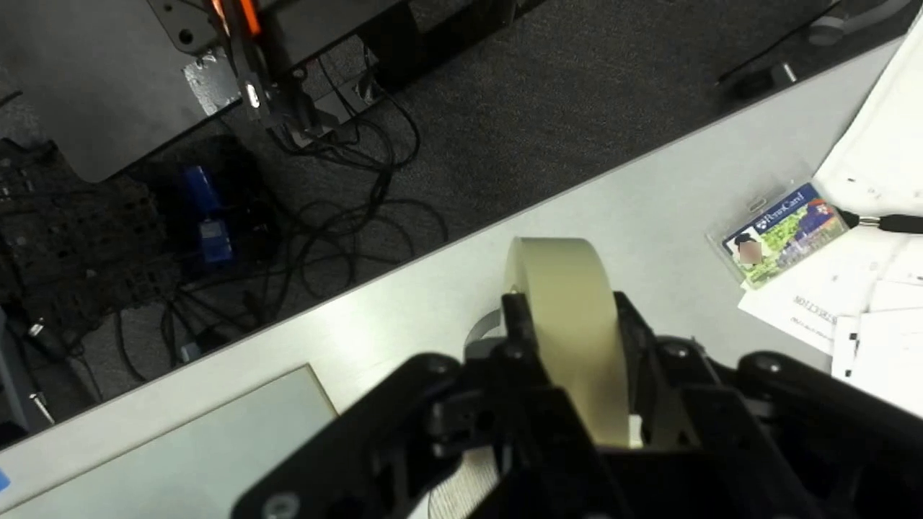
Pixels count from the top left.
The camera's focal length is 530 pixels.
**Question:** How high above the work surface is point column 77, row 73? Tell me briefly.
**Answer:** Its height is 4.3 cm.

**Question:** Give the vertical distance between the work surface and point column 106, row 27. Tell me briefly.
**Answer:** Its height is 4.3 cm.

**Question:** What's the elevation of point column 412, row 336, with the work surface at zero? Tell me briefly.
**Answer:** It's 0.0 cm up.

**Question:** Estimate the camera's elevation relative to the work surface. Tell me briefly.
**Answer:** The camera is at 48.4 cm.

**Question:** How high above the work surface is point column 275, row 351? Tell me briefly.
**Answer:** It's 0.0 cm up.

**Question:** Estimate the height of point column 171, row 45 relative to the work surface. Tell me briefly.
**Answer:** Its height is 4.4 cm.

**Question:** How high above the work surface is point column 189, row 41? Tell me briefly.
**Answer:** Its height is 5.4 cm.

